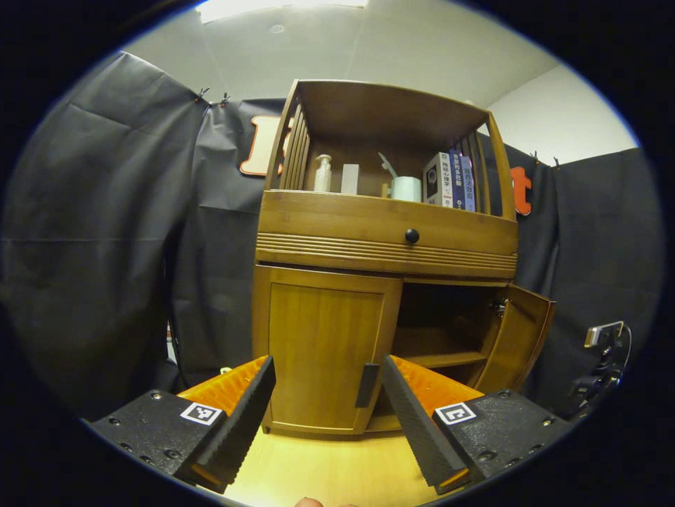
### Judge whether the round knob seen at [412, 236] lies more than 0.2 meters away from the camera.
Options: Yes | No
Yes

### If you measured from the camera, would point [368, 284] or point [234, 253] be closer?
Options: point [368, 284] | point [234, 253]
point [368, 284]

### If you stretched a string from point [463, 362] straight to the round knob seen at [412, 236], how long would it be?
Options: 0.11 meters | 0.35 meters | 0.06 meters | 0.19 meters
0.35 meters

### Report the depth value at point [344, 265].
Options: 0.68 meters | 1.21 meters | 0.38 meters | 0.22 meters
0.38 meters

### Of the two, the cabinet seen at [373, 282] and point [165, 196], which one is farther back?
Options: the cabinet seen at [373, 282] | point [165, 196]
point [165, 196]

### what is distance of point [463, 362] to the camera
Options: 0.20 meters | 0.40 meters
0.40 meters

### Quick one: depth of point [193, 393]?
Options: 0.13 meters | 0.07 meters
0.07 meters

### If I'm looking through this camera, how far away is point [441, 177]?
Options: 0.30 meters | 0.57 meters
0.57 meters

